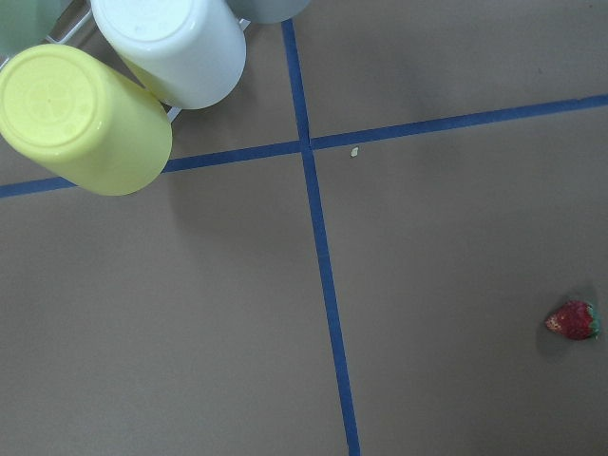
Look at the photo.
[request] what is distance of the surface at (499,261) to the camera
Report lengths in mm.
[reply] 369
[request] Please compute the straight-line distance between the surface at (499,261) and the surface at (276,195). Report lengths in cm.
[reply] 19.4
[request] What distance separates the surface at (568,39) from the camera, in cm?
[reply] 37.2
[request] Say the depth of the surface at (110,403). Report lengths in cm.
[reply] 36.1
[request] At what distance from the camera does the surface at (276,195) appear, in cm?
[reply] 36.6
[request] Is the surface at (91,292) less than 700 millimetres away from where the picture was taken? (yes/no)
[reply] Yes.
